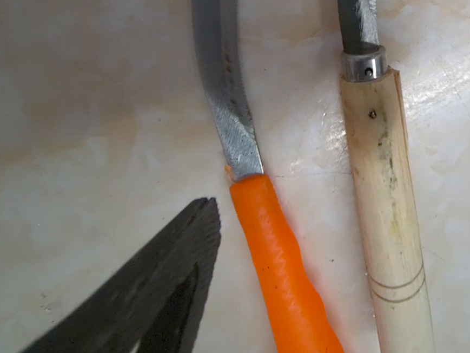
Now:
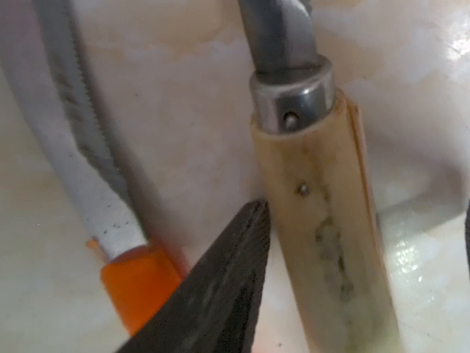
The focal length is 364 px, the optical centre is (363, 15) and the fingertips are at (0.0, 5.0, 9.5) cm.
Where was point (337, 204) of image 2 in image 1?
[390, 124]
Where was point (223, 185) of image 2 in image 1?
[309, 130]
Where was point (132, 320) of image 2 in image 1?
[246, 224]
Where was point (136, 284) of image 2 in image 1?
[251, 199]
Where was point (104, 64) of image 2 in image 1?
[248, 50]
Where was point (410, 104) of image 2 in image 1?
[425, 78]
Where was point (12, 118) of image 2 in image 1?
[190, 84]
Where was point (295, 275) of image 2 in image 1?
[362, 172]
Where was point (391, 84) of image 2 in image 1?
[414, 65]
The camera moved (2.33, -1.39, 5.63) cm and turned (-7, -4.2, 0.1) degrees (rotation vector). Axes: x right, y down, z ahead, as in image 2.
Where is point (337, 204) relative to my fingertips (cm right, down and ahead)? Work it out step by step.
Same point in image 1: (390, 124)
Lens distortion: small
Corrected for the turn = (390, 124) rotated by (7, 4.2, -0.1) degrees = (416, 78)
Shift in y = 78 - 204 = -126 px
Pixels from centre = 78 - 15 = 63 px
Depth = (focal length * move down - pixels from centre * move ahead) / shift = (364 * (-1.39) - 63 * 5.63) / (-126) = (-505.96 - 354.69) / (-126) = -860.65 / (-126) = 6.8 cm
Right of the camera: about -0.5 cm
Down from the camera: about 3.3 cm
Offset = (right, down, depth) - fingertips = (-0.5, 3.3, 6.8) - (0.0, 5.0, 9.5) = (-0.5, -1.7, -2.7) cm
Between the fingers? no
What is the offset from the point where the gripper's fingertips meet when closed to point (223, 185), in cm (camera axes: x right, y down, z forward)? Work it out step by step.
Same point in image 1: (309, 130)
Lens distortion: small
Corrected for the turn = (309, 130) rotated by (7, 4.2, -0.1) degrees = (337, 82)
Shift in x = 337 - 223 = 114 px
Pixels from centre = 337 - 363 = -26 px
Depth = (focal length * move right - pixels from centre * move ahead) / shift = (364 * 2.33 - (-26) * 5.63) / 114 = (848.12 - (-146.38)) / 114 = 994.5 / 114 = 8.7 cm
Right of the camera: about -3.4 cm
Down from the camera: about 3.8 cm
Offset = (right, down, depth) - fingertips = (-3.4, 3.8, 8.7) - (0.0, 5.0, 9.5) = (-3.4, -1.2, -0.8) cm
Between the fingers? maybe
